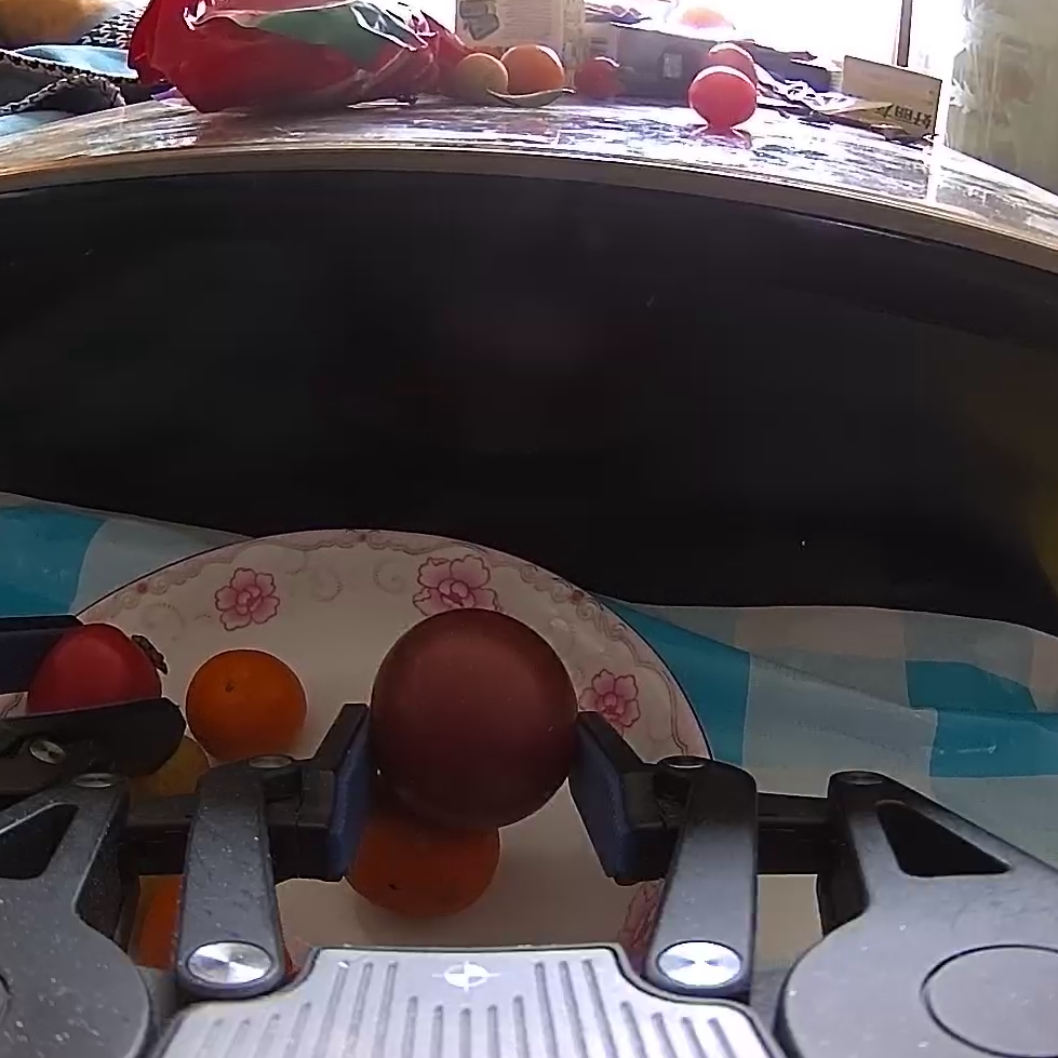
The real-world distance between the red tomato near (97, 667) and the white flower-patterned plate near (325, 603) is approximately 8.0 cm.
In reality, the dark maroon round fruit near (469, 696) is 3.3 cm wide.
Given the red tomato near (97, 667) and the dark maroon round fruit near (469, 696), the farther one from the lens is the red tomato.
